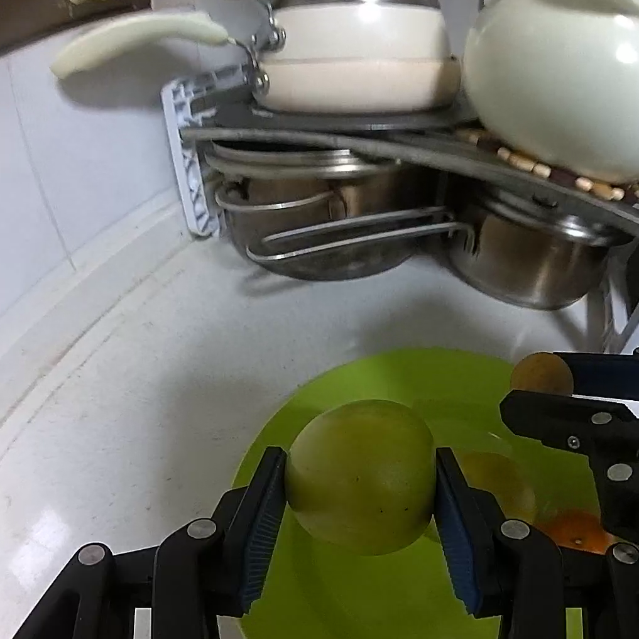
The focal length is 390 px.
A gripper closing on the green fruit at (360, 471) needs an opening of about 4.2 centimetres.
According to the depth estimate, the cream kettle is 13.1 centimetres from the camera.
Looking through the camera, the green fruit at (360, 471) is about 9.7 centimetres away.
